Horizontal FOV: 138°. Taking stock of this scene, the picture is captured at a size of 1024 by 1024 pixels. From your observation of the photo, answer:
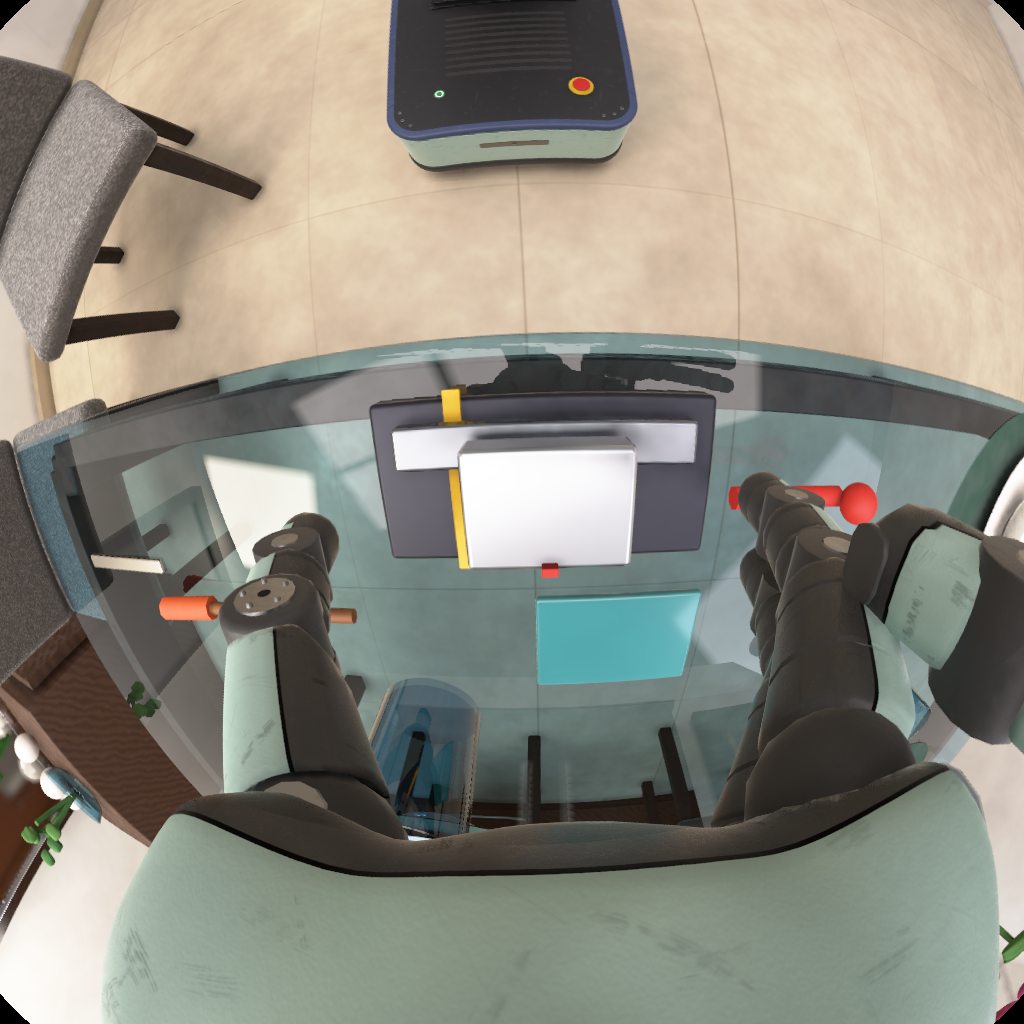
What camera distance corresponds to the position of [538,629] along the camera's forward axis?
34.4cm

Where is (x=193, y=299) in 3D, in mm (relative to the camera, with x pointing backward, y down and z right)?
(-911, -641, -961)

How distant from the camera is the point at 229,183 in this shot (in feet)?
2.192

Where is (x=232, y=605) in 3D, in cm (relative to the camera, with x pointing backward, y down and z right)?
(-8.6, 2.3, -6.8)

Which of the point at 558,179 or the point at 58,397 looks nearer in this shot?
the point at 558,179

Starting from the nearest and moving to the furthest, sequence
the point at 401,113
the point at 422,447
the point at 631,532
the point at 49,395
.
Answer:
the point at 631,532 → the point at 422,447 → the point at 401,113 → the point at 49,395

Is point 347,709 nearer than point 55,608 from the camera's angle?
Yes

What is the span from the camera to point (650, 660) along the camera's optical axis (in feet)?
1.161

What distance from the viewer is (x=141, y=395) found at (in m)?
1.030

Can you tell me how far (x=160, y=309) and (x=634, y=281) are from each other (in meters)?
1.424

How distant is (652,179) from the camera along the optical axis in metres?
0.772

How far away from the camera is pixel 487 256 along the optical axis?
88.1 cm

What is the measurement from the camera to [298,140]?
0.732 metres

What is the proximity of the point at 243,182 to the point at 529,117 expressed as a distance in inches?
29.93

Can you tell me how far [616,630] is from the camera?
341 millimetres

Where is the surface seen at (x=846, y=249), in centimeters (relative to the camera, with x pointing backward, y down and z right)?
(-77.1, -74.6, 95.0)

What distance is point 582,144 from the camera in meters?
0.627

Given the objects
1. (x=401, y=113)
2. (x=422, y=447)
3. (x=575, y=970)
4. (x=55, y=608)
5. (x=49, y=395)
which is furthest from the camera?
(x=49, y=395)

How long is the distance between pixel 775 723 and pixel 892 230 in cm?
158.4

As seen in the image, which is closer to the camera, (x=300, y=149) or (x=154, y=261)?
(x=300, y=149)

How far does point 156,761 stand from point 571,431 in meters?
1.890

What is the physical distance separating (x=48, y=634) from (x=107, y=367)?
0.957 meters

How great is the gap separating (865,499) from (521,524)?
231mm
